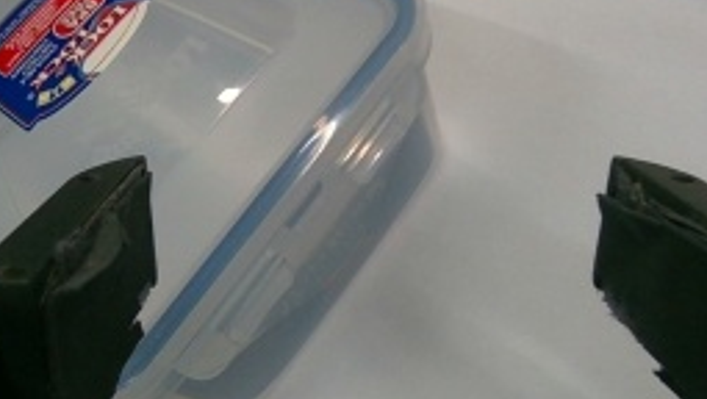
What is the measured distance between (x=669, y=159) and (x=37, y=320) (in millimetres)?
171

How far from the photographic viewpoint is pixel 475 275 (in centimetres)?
17.9

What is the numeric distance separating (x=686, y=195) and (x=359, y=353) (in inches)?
4.51

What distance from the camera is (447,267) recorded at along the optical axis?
7.18 inches

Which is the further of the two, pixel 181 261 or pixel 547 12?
pixel 547 12

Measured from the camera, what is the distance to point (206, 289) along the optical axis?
0.128 m

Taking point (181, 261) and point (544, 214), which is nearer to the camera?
point (181, 261)

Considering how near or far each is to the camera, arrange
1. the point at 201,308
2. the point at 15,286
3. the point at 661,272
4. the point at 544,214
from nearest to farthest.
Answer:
the point at 15,286, the point at 661,272, the point at 201,308, the point at 544,214

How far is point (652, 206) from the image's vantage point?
0.279 feet

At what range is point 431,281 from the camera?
0.182m

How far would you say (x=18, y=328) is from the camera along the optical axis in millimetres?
64

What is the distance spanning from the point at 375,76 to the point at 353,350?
84mm

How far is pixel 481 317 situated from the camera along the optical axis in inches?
6.83

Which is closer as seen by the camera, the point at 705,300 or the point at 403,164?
the point at 705,300

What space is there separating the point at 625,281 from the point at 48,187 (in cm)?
13.0

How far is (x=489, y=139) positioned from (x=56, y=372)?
0.512ft

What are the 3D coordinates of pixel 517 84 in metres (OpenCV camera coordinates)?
(0.055, -0.039, 0.203)

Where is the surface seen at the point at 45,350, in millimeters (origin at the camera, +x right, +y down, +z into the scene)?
(-34, 17, 65)

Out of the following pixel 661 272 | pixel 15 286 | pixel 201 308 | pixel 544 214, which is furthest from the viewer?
pixel 544 214

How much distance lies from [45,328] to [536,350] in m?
0.133

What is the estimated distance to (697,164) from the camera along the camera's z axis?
17.5cm

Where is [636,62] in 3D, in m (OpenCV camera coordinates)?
(0.090, -0.044, 0.195)

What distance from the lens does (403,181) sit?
7.83 inches
